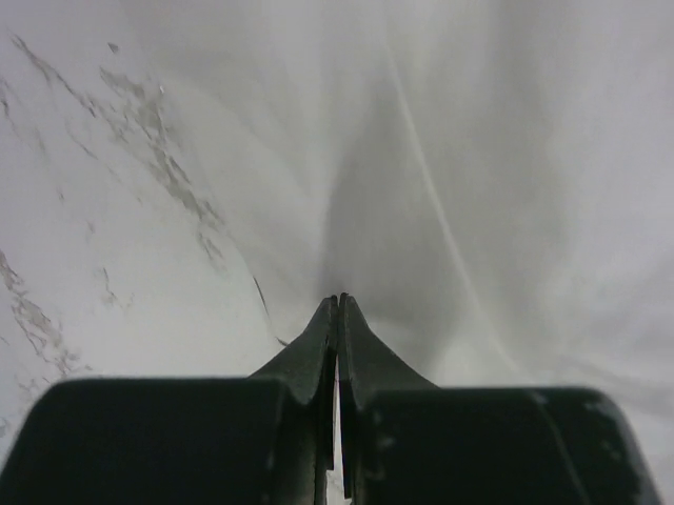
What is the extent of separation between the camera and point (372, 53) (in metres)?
0.13

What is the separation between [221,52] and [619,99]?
0.407ft

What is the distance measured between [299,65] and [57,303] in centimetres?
14.9

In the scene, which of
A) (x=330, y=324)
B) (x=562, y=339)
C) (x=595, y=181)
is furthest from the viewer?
(x=562, y=339)

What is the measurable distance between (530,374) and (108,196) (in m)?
0.18

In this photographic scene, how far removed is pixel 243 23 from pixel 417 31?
0.05 metres

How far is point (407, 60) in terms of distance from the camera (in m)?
0.12

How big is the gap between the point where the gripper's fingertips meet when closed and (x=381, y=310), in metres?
0.02

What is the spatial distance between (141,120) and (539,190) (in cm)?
13.8

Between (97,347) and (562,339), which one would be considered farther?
(97,347)

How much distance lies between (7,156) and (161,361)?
0.340 ft

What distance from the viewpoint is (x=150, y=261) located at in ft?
0.55

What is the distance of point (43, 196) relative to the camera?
0.16 meters

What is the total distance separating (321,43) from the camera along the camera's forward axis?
126mm

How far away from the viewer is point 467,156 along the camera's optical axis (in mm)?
136

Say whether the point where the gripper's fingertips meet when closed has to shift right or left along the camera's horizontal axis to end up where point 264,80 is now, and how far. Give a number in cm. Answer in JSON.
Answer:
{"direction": "left", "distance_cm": 2.3}

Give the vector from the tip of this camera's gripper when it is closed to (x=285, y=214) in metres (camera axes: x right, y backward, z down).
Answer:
(-0.019, -0.003, -0.033)

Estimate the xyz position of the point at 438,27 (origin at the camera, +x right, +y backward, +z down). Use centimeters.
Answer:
(2.8, -12.1, -6.7)

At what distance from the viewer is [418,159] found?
13.8cm

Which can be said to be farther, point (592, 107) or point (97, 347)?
point (97, 347)

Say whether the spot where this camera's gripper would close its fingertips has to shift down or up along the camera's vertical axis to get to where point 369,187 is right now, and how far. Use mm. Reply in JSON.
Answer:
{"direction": "up", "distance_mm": 42}

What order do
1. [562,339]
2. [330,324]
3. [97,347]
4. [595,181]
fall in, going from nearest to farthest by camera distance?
[330,324] → [595,181] → [562,339] → [97,347]

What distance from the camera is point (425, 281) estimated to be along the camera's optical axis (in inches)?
6.24

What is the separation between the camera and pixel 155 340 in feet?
0.61

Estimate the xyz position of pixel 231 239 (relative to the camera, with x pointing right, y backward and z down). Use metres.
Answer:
(-0.043, -0.160, -0.006)

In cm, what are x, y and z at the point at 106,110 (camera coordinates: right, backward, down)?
(-8.1, -14.0, -4.9)

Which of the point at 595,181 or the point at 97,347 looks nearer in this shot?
the point at 595,181
